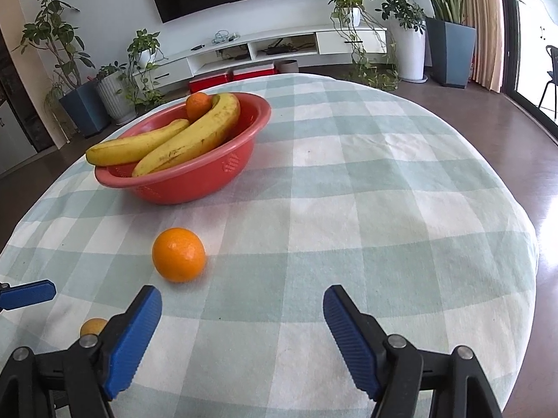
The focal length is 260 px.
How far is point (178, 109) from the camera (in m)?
0.323
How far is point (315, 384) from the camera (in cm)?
11.6
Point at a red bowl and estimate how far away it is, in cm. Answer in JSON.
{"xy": [203, 175], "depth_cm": 21.3}
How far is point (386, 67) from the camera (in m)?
1.555
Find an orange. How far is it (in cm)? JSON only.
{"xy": [177, 252], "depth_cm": 17.0}
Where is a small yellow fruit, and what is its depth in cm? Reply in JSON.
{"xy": [95, 325], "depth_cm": 15.2}
